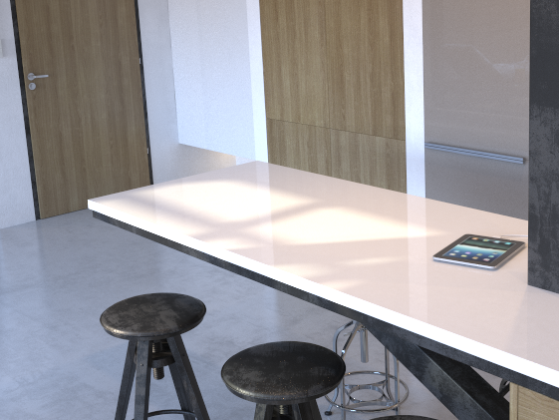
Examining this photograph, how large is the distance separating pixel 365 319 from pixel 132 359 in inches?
43.1

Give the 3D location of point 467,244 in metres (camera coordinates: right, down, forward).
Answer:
(0.54, 0.10, 2.56)

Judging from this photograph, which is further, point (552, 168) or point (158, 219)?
point (158, 219)

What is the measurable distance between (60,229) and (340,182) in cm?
329

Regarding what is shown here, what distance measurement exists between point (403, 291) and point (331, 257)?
33cm

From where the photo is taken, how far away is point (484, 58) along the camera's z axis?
394 cm

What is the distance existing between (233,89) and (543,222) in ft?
14.3

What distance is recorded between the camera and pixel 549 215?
7.15 ft

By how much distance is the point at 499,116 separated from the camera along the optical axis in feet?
12.9

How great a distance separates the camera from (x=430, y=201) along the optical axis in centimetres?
307

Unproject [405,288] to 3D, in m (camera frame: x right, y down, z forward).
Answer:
(0.32, 0.20, 2.29)

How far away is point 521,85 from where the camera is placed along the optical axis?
3.82m

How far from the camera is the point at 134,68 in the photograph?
668 centimetres

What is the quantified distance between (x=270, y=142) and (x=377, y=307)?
3151 millimetres

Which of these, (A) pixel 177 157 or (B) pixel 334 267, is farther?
(A) pixel 177 157

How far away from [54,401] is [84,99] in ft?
10.5

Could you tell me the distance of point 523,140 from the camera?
387cm

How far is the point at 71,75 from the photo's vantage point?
6362mm

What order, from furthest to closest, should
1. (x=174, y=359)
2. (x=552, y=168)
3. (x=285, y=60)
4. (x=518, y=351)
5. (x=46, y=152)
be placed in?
1. (x=46, y=152)
2. (x=285, y=60)
3. (x=174, y=359)
4. (x=552, y=168)
5. (x=518, y=351)

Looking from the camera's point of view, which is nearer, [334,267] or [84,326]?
[334,267]

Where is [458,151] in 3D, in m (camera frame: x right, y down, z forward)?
(0.84, -0.28, 4.14)

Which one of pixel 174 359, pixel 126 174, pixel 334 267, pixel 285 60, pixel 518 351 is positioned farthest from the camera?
pixel 126 174

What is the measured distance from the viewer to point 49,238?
19.5 feet
